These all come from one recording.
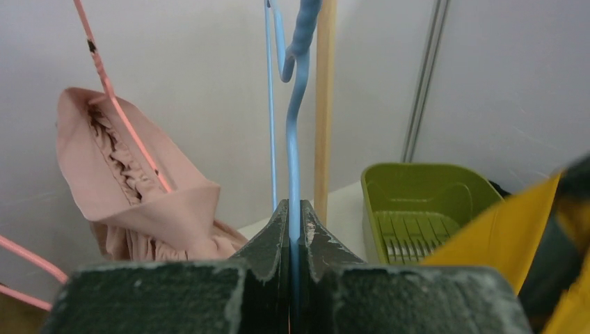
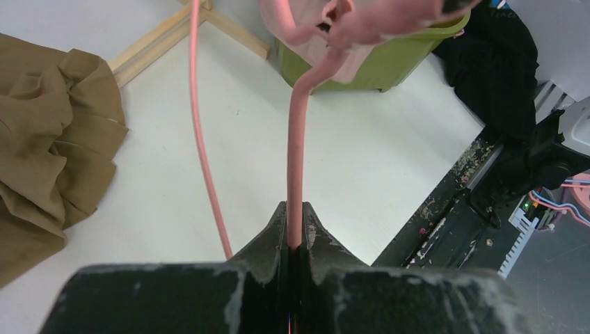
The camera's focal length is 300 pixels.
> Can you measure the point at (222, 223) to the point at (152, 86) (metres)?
around 0.244 meters
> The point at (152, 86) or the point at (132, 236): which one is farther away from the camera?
the point at (152, 86)
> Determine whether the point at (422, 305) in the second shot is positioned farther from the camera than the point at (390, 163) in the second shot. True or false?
false
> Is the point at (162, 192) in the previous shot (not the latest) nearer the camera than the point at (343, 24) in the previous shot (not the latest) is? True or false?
true
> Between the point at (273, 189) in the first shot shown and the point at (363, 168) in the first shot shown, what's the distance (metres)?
around 0.318 meters
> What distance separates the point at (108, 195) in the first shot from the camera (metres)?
around 0.274 meters
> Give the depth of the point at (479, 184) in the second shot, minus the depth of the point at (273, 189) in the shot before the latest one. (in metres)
-0.239 meters
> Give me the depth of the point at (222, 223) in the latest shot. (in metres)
around 0.410 meters
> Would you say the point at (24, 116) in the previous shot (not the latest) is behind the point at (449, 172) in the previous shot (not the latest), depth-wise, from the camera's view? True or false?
false
